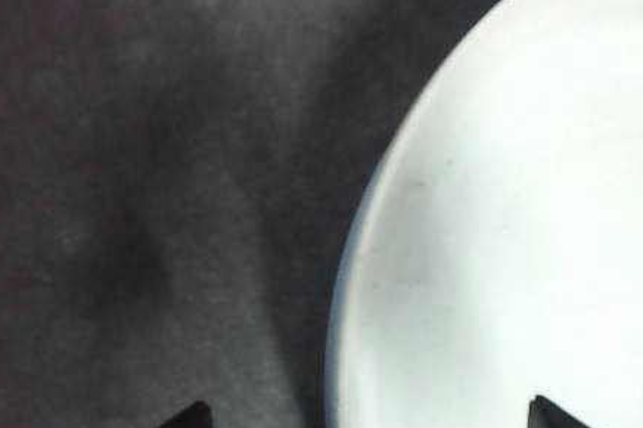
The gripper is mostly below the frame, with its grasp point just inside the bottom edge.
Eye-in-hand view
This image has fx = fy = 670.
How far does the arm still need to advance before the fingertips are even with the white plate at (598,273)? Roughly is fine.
About 7 centimetres
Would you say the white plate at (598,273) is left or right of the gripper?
Right
